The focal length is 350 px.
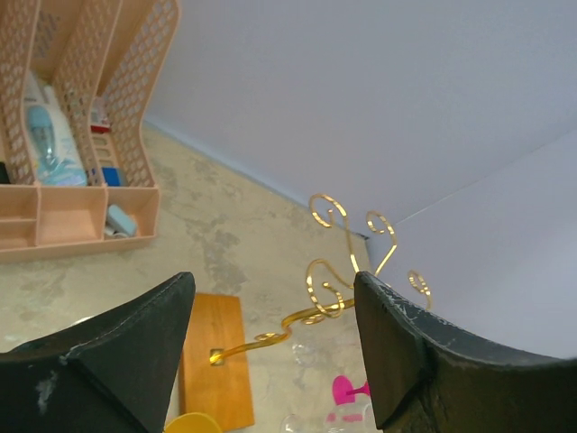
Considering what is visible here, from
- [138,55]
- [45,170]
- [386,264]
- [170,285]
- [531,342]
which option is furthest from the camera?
[386,264]

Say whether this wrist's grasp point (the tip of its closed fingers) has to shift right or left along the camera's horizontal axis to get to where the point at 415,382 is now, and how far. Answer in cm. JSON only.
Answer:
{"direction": "right", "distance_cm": 3.6}

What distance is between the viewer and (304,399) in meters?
0.67

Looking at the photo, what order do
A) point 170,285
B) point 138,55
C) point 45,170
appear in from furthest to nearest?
point 138,55
point 45,170
point 170,285

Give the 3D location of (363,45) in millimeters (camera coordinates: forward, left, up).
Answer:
(644, -131, 321)

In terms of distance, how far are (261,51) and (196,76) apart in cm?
13.5

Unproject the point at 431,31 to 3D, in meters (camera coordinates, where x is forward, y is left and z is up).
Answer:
(0.630, -0.251, 0.342)

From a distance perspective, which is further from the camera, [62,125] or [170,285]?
[62,125]

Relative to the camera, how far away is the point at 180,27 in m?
0.59

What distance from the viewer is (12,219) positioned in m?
0.41

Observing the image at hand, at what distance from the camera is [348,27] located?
61.4cm

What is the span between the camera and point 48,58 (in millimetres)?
542

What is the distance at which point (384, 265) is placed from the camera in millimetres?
1114

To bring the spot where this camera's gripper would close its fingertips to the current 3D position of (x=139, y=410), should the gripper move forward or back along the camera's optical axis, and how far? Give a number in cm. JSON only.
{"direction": "back", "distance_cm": 5.6}

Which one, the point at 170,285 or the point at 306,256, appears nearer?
the point at 170,285

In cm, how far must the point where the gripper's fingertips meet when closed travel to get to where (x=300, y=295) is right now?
67.4

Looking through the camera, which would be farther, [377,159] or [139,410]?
[377,159]

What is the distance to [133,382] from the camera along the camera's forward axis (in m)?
0.09

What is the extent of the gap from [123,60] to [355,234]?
2.637ft

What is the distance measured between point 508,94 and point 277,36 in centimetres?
51.8

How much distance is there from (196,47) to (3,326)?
0.51 metres

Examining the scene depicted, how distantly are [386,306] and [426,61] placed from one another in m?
0.71

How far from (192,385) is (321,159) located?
1.908 feet

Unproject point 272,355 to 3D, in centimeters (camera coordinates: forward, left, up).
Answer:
(66.7, 3.9, -26.0)

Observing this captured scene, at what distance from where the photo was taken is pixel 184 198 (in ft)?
2.28

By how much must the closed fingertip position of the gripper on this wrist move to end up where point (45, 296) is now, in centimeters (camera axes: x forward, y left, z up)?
(30.4, 31.5, -7.5)

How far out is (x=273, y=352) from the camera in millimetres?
673
